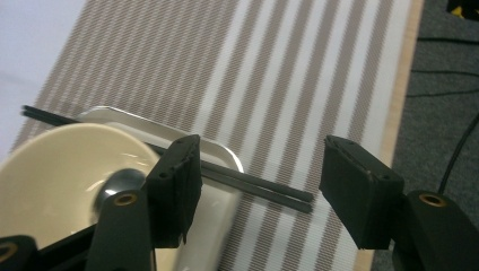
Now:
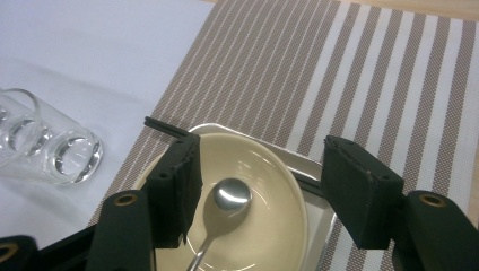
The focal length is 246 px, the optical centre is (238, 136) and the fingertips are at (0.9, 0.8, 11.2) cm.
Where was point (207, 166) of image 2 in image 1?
[101, 157]
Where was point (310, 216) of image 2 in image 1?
[212, 201]
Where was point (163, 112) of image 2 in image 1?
[50, 97]
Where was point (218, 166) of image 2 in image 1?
[113, 157]
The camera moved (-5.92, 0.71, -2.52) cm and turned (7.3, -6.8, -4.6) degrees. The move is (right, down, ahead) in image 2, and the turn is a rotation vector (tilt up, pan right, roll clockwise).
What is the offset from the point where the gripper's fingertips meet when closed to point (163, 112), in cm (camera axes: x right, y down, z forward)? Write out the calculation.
In image 1: (50, 97)
Lens distortion: small
Without the rotation = (50, 97) rotated by (-7.3, 6.8, 4.6) degrees = (97, 118)
Disparity in x = 97 - 163 = -66 px
Pixels from centre = 97 - 238 = -141 px
Depth = (focal length · move right - pixels from centre · move ahead) / disparity = (246 · (-5.92) - (-141) · (-2.52)) / (-66) = (-1456.32 - 355.32) / (-66) = -1811.64 / (-66) = 27.4 cm
Right of the camera = (x - centre x) · depth / focal length = (163 - 238) · 27.4 / 246 = -8.4 cm
Down from the camera = (y - centre y) · depth / focal length = (112 - 136) · 27.4 / 246 = -2.7 cm
Offset = (right, down, depth) - fingertips = (-8.4, -2.7, 27.4) - (0.9, 0.8, 11.2) = (-9.3, -3.5, 16.2) cm
Between the fingers? no
